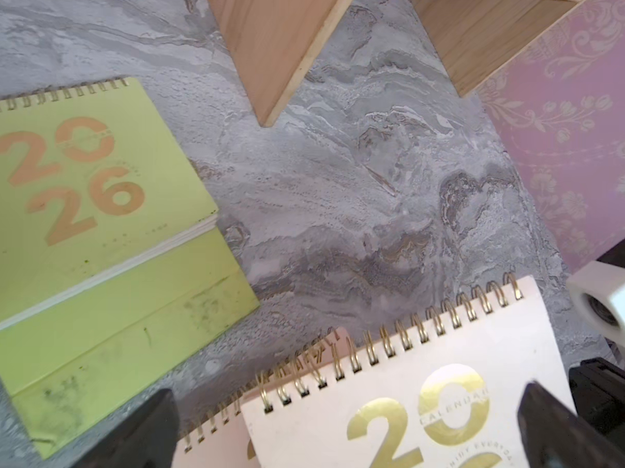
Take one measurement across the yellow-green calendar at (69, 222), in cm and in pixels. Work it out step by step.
Real span ≈ 21.6 cm
Opposite edges: (1, 98), (155, 379)
Apparent span = √((155 - 1)² + (379 - 98)²) = 320 px
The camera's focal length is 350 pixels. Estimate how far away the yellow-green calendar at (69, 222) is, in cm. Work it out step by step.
Distance from the camera = focal length · real span / apparent span = 350 · 21.6 / 320 = 23.6 cm
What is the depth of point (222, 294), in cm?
28.6
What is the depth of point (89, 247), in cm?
24.3
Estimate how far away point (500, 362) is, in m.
0.166
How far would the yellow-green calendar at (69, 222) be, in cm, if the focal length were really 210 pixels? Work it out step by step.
Distance from the camera = focal length · real span / apparent span = 210 · 21.6 / 320 = 14.2 cm
